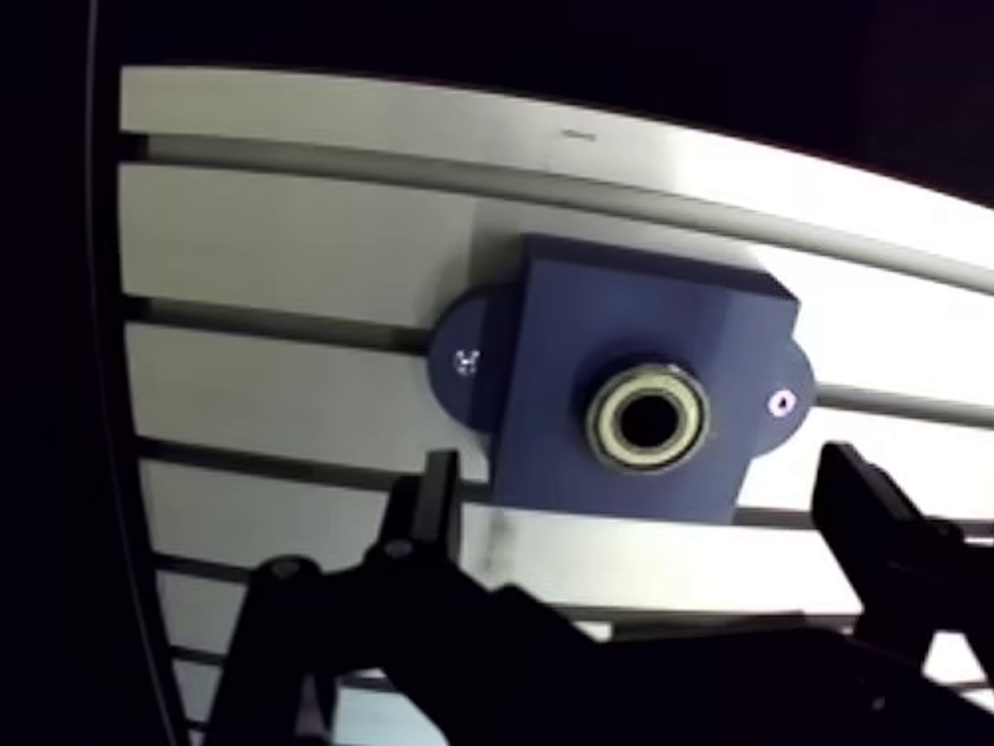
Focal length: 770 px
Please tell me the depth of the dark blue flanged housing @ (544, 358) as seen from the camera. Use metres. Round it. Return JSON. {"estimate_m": 0.20}
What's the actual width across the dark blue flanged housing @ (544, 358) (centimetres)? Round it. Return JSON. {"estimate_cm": 8}
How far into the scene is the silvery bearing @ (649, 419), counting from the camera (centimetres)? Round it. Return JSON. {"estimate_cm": 20}
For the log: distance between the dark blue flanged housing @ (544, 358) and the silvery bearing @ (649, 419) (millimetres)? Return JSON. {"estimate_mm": 34}
